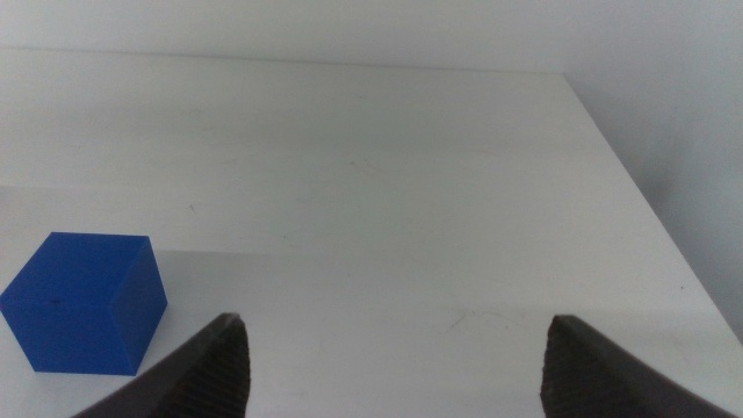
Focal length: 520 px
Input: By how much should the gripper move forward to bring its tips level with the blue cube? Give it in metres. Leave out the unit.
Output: 0.109
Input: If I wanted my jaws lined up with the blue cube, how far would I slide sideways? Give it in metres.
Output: 0.137 to the left
